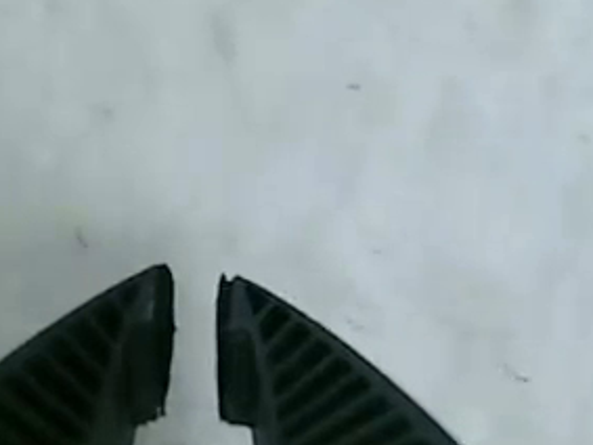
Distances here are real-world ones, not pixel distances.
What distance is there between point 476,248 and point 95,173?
0.074m

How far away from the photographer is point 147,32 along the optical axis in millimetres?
173

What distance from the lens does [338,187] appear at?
18.1 cm

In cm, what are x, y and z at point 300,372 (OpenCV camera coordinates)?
(0.0, 1.8, 11.7)

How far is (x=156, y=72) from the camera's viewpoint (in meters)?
0.173

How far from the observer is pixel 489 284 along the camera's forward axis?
18.7cm

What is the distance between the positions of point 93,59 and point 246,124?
0.031m

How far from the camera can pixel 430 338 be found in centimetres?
18.4

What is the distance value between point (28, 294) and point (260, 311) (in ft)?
0.182

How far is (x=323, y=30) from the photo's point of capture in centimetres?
18.1

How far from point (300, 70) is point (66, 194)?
1.96 inches

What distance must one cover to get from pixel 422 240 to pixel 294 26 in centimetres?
4.7

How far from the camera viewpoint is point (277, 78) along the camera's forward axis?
178mm

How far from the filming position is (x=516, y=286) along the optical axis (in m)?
0.188

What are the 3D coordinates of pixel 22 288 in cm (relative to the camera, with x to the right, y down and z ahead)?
(-4.9, 1.2, 16.5)

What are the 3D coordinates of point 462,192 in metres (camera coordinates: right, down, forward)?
(0.032, -0.006, 0.186)

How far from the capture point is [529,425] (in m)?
0.187

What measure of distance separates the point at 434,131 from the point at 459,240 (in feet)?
0.070
